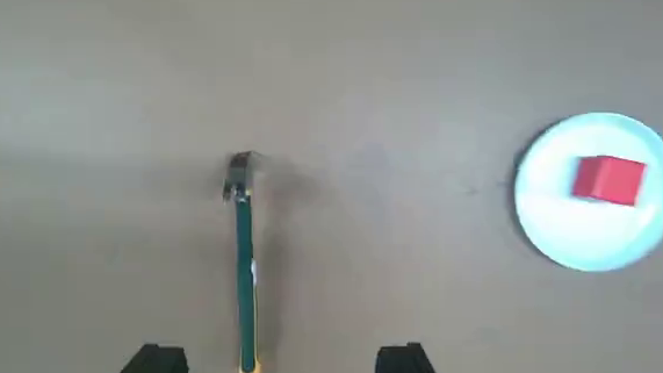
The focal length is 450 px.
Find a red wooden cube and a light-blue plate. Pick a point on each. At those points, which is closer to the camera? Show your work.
Red wooden cube: pixel (606, 178), depth ≈ 48.9 cm
Light-blue plate: pixel (589, 235), depth ≈ 53.9 cm
Comparison: 48.9 < 53.9
Answer: red wooden cube
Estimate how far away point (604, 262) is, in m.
0.532
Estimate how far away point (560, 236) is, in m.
0.540
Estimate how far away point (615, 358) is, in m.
0.556
